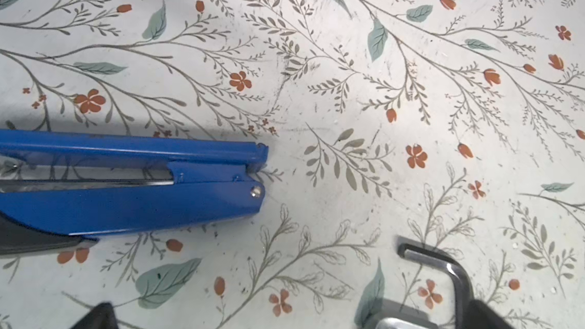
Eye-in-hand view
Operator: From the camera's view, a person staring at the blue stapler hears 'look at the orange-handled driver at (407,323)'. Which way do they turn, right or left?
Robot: right
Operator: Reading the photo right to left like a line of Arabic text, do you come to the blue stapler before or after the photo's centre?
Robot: after
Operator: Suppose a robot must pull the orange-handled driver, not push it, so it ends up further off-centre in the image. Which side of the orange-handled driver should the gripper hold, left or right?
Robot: right
